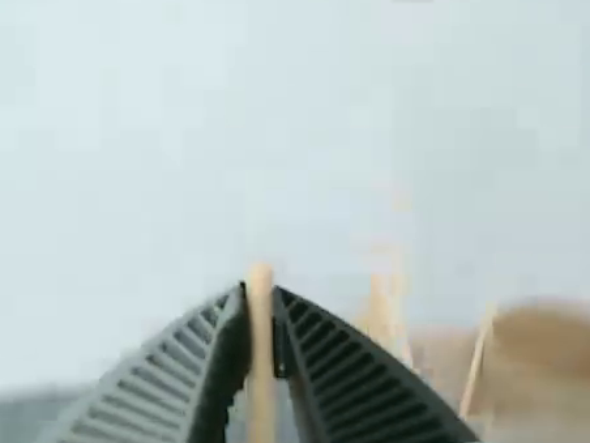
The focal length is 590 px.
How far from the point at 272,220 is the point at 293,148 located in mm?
69

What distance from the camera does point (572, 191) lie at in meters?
0.551

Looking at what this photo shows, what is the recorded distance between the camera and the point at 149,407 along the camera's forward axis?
3.45 inches

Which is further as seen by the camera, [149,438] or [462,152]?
[462,152]

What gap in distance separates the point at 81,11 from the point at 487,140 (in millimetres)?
344

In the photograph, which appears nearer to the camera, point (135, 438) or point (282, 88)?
point (135, 438)

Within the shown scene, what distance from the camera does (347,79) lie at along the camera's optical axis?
1.548 ft

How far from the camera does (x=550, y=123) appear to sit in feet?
1.695

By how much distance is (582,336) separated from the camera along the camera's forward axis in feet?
1.227

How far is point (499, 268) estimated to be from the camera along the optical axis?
0.579 m

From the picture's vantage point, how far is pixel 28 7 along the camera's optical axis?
1.328 feet

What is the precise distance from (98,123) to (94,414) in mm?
401

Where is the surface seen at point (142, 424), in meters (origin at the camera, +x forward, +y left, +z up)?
(0.084, 0.021, -0.028)

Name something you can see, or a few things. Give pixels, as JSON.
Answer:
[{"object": "wooden chopstick", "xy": [259, 328]}]

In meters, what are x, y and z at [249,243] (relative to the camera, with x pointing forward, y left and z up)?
(0.525, 0.040, -0.020)

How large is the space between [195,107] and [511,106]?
0.269 m

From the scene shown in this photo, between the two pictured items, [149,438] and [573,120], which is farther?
[573,120]

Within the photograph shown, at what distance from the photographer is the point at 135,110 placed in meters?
0.455
